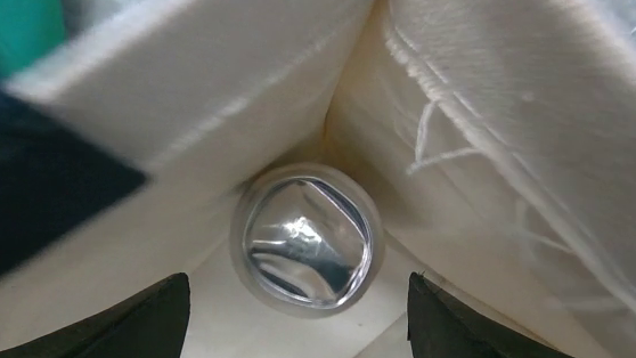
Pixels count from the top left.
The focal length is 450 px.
Q: distance from fingertips to the beverage at pixel column 303, row 239?
A: roughly 1.6 cm
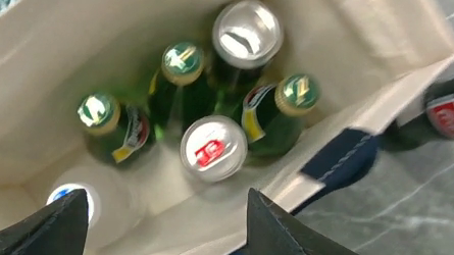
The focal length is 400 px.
Q: distance from fingertips to the dark bottle at pixel column 448, row 116?
A: roughly 29.4 cm
